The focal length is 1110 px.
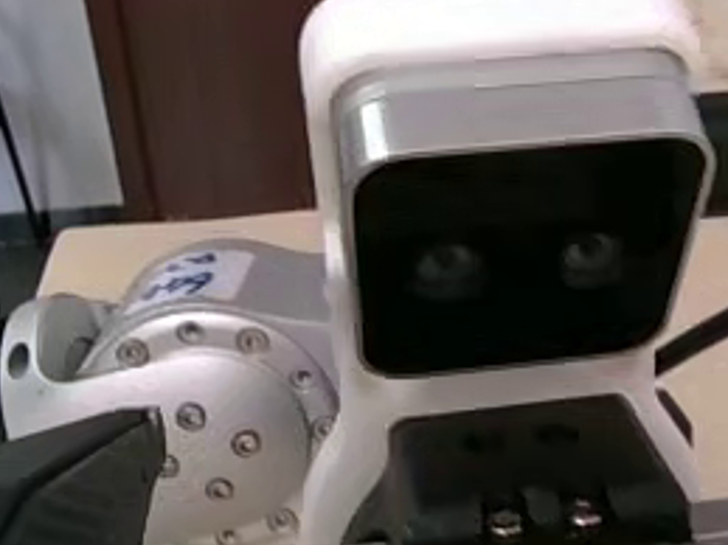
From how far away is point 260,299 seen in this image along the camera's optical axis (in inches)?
9.12

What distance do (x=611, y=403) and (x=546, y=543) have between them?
0.029m

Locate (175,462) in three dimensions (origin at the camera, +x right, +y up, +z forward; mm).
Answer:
(-39, -39, 231)

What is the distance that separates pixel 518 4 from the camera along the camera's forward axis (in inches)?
5.24

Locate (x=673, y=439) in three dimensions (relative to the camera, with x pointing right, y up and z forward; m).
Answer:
(0.046, -0.025, 0.161)

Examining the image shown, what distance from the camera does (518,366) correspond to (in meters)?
0.153

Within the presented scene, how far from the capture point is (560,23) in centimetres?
13.1

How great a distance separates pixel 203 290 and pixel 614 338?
0.107 metres

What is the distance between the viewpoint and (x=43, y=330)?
23.8 cm

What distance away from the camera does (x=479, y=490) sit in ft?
0.474

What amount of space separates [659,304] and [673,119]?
0.099 ft

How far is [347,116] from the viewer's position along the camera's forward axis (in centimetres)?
12.9

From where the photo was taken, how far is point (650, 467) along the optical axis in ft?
0.475

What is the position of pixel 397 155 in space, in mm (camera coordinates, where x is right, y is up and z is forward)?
(4, 13, 123)

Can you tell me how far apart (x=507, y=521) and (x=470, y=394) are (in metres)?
0.024

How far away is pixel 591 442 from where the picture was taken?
0.151 metres
